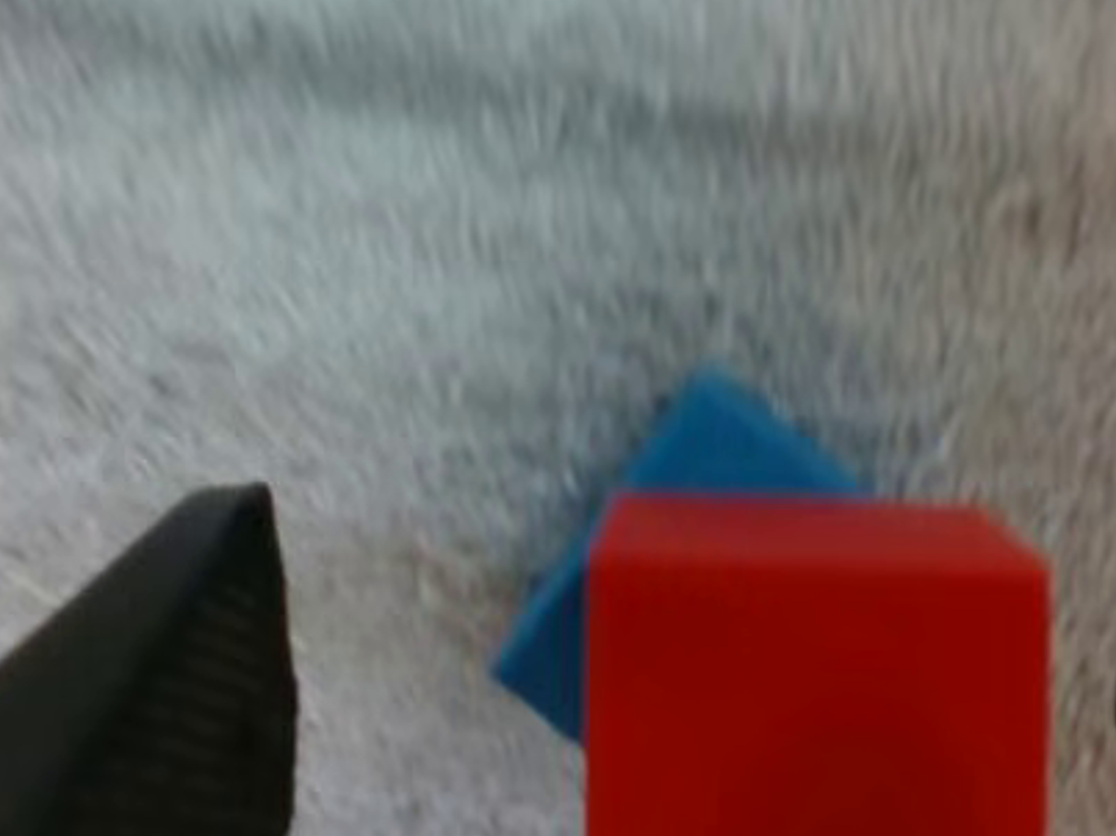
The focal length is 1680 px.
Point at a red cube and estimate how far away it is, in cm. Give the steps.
Pixel: (818, 687)
Edges: (588, 689), (1048, 689)
Apparent size = 1048 - 588 = 460 px
True size ≈ 3.5 cm
Distance from the camera = focal length · true size / apparent size = 1680 · 3.5 / 460 = 12.8 cm
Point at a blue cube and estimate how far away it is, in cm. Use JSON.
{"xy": [688, 449], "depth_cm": 18.3}
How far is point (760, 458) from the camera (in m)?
0.182
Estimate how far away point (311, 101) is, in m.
0.223
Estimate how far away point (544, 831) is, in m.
0.221
